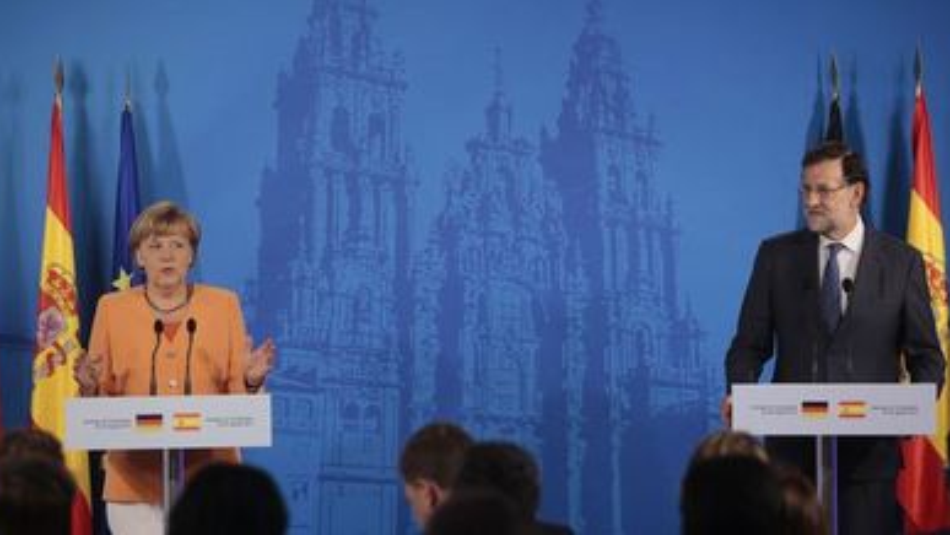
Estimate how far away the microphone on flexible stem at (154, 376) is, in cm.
1234.4
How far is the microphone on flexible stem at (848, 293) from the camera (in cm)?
1239.8
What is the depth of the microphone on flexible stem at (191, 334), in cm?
1238.3
